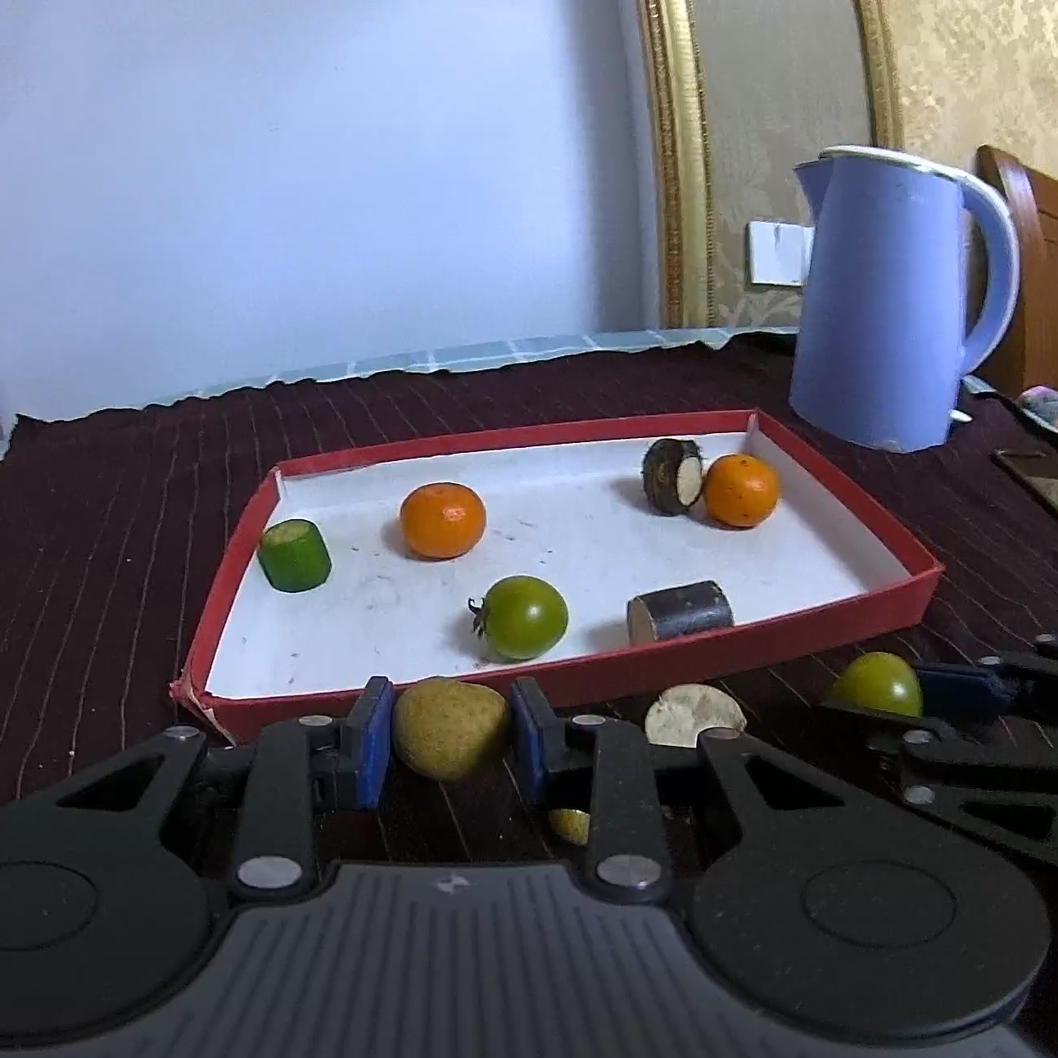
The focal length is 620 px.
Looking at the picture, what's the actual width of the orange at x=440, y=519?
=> 1.7 inches.
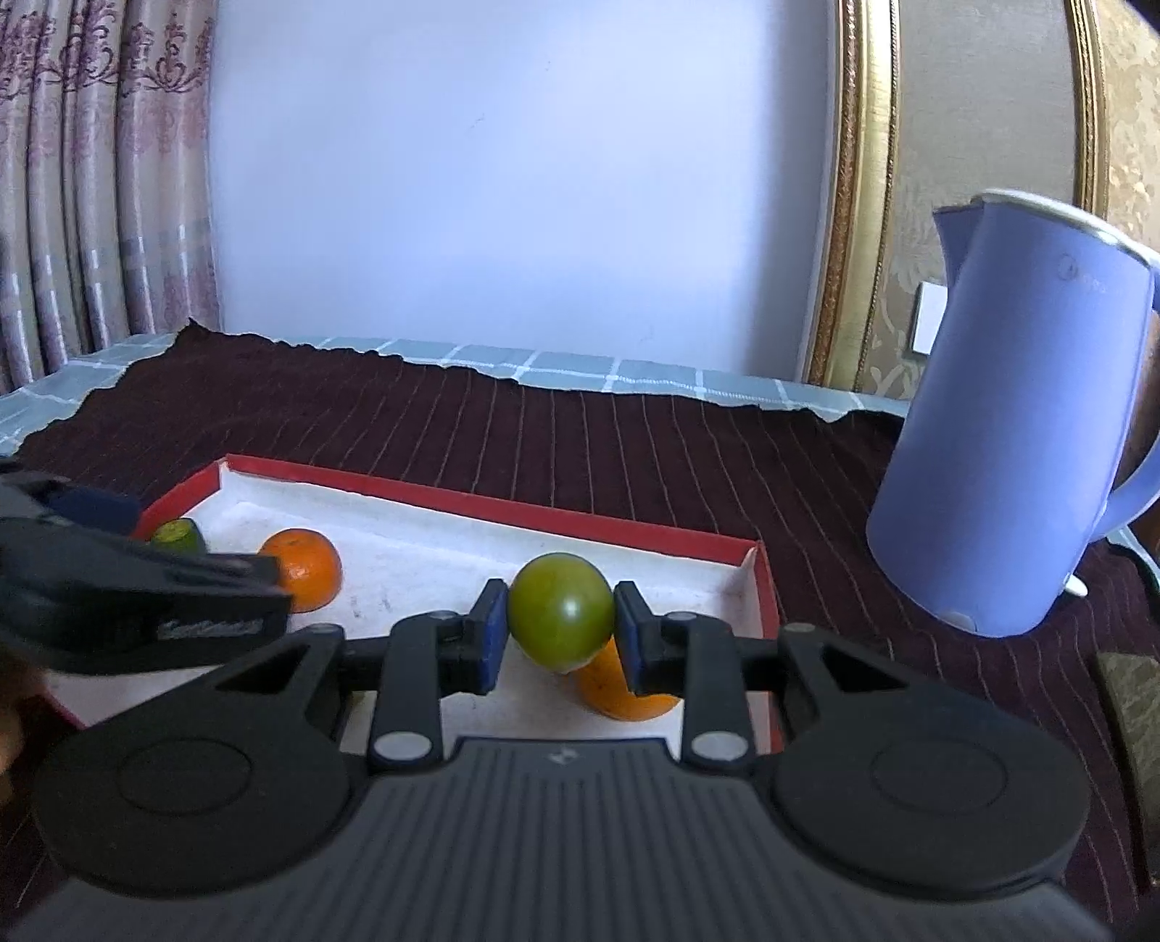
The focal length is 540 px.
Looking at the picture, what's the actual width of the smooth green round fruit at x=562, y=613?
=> 1.1 inches.
